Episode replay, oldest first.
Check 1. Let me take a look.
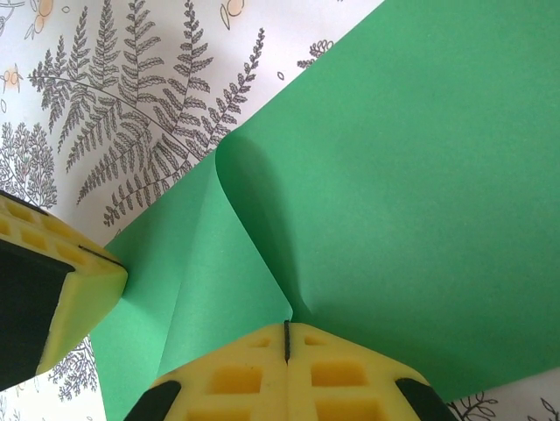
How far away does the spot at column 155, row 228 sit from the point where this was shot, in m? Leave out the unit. 0.130
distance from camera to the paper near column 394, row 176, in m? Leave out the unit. 0.090
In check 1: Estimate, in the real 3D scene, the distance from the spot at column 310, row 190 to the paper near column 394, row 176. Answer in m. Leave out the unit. 0.024
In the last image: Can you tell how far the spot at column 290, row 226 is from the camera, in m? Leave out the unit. 0.103
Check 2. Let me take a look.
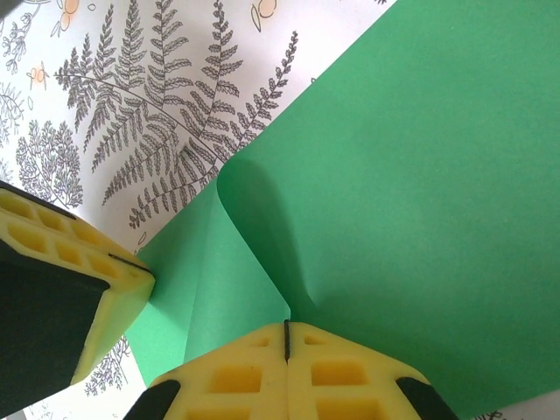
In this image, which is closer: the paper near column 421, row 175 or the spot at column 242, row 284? paper near column 421, row 175
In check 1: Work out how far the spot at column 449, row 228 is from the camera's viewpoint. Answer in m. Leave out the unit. 0.083
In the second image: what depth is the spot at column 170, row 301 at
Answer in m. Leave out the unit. 0.131
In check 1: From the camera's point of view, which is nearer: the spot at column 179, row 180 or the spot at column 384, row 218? spot at column 384, row 218
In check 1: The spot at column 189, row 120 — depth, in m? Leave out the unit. 0.125
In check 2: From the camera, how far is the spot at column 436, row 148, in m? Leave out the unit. 0.085
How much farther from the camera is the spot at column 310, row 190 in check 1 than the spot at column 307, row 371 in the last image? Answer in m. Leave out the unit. 0.036
